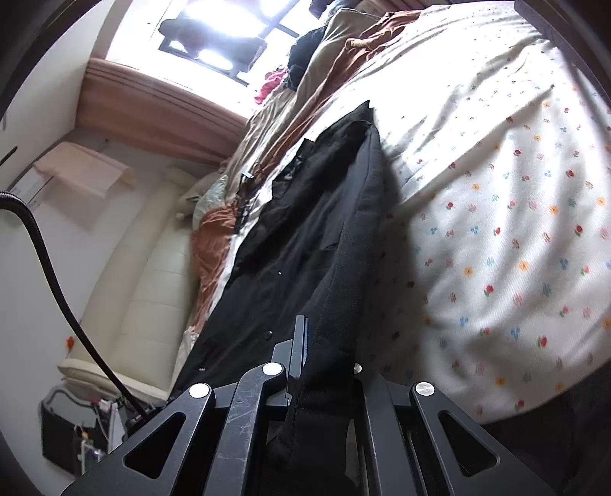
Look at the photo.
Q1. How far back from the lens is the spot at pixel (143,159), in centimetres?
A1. 169.3 centimetres

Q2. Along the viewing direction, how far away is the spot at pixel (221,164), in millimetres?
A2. 1690 millimetres

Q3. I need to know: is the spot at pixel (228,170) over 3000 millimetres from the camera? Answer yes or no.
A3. no

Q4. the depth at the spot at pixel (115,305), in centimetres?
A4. 102.0 centimetres

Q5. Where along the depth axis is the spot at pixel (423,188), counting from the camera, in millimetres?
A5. 214 millimetres

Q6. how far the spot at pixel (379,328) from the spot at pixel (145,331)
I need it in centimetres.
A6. 130.9 centimetres

